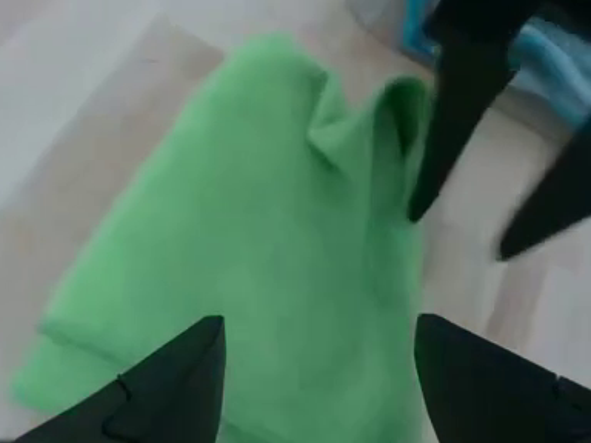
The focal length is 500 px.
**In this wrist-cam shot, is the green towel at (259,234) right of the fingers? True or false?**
false

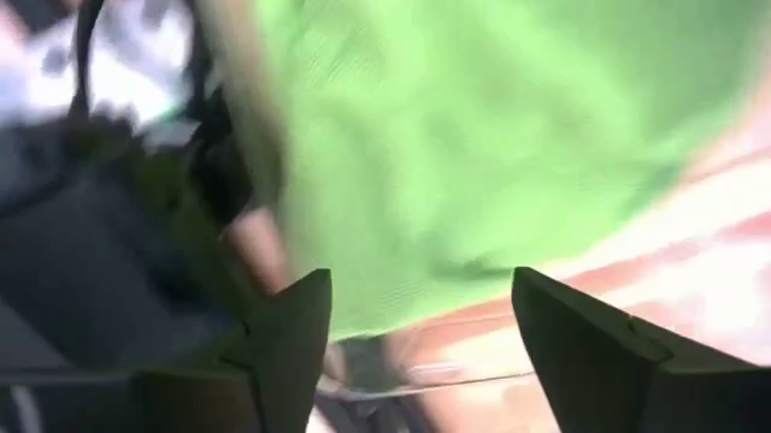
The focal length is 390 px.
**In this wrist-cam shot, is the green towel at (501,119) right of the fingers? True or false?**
true

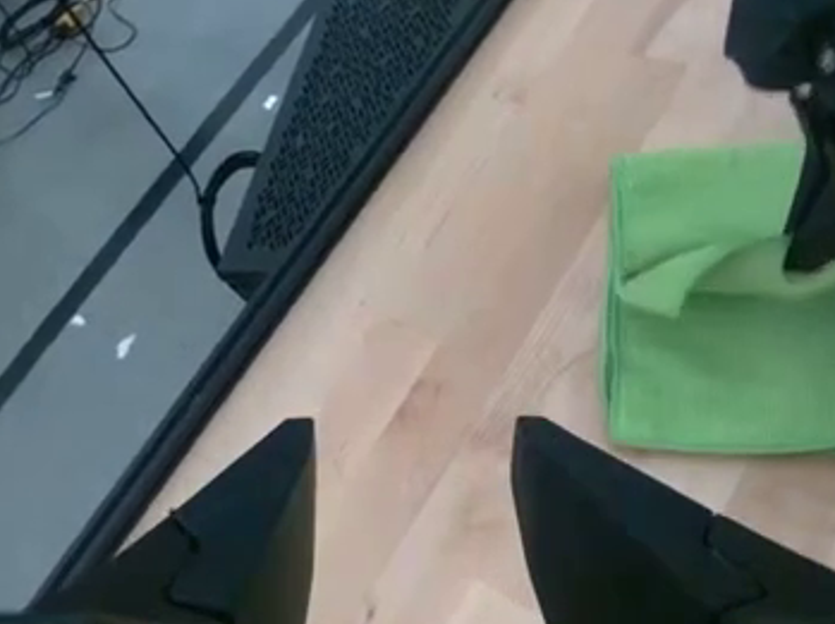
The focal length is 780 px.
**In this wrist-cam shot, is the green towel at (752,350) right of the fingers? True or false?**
true

